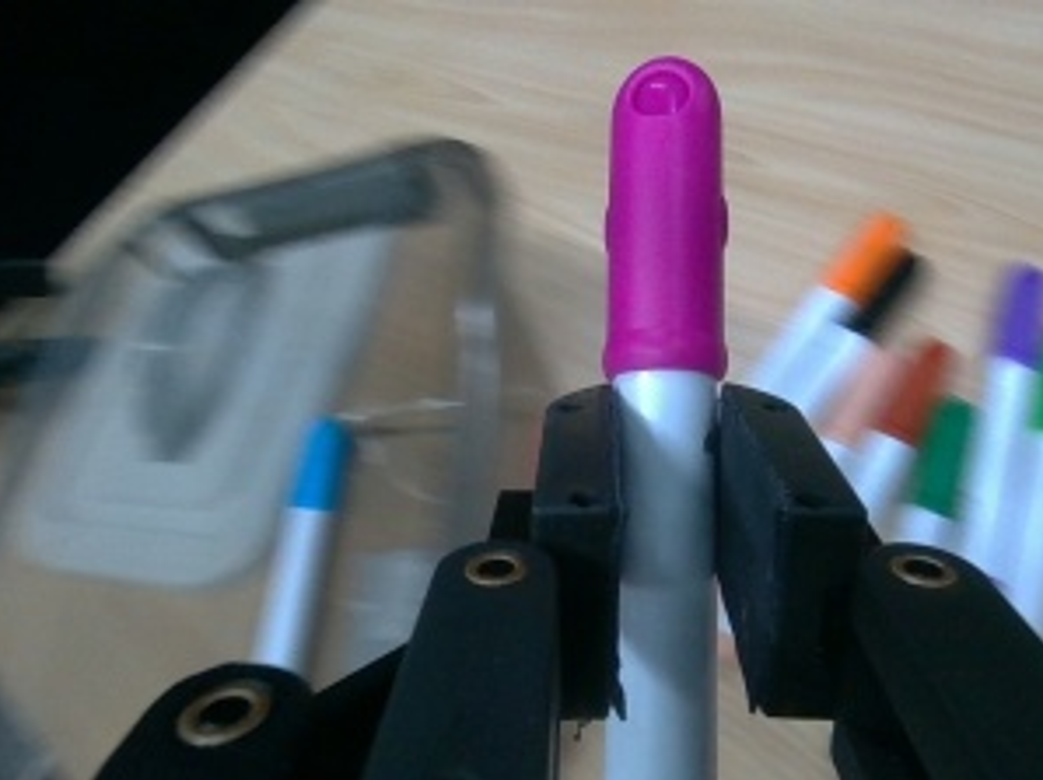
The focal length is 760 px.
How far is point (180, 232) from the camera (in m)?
0.280
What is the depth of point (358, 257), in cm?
42.3
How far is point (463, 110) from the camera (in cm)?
46.7
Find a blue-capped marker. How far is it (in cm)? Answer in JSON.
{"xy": [309, 526], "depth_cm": 33.4}
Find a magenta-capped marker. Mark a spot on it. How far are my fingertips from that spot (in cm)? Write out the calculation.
Where the fingertips would meet: at (650, 463), depth ≈ 11.2 cm
Magenta-capped marker: at (663, 225), depth ≈ 9.7 cm
Ahead = object depth - fingertip depth = 9.7 - 11.2 = -1.5 cm
Right of the fingertips ≈ 0.1 cm
Down from the fingertips ≈ -3.1 cm
Distance = √(ahead² + right² + down²) = √((-1.5)² + 0.1² + (-3.1)²) = 3.4 cm
